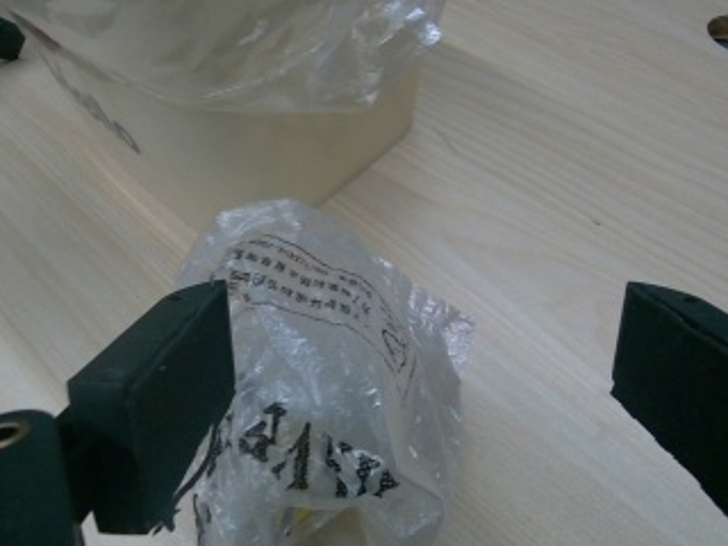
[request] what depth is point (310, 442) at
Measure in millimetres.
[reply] Its depth is about 115 mm.
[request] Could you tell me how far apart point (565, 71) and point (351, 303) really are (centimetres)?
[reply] Looks like 25.1 cm.
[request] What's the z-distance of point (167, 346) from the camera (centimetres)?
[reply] It's about 7.3 cm away.
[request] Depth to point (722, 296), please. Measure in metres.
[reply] Estimated at 0.220 m.
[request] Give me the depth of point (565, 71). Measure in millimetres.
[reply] Roughly 308 mm.
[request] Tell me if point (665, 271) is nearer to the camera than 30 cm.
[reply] Yes.
